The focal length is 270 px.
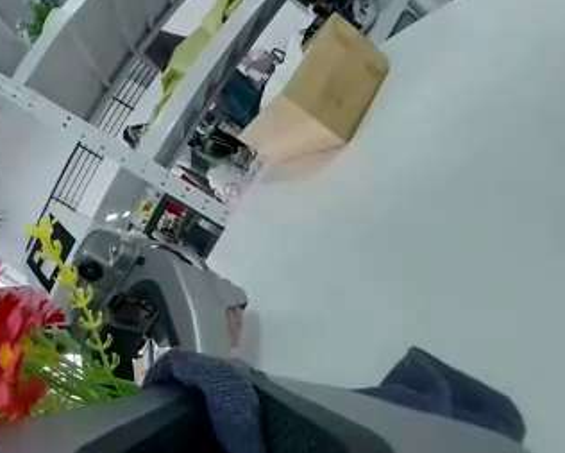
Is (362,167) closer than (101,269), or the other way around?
(101,269)

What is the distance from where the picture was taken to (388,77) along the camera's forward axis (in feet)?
0.892

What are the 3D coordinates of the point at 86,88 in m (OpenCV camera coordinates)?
(-0.775, -0.585, 0.869)

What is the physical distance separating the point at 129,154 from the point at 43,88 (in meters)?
0.409

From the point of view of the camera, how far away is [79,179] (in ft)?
19.177

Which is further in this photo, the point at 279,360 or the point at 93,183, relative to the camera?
the point at 93,183

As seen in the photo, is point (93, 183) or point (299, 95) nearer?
point (299, 95)

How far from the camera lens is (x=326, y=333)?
0.566ft

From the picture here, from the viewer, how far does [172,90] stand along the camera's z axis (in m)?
0.852

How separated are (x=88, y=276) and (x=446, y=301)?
228mm

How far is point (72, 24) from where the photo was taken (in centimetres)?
53.5

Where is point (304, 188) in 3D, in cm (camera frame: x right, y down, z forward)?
(2.6, -4.4, 31.5)

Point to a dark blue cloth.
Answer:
(240, 441)

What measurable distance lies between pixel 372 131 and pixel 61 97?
1051mm

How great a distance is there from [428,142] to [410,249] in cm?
8.3

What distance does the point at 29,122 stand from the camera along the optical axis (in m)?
4.377

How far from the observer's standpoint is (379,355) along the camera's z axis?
0.132 meters

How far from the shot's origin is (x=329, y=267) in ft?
0.684
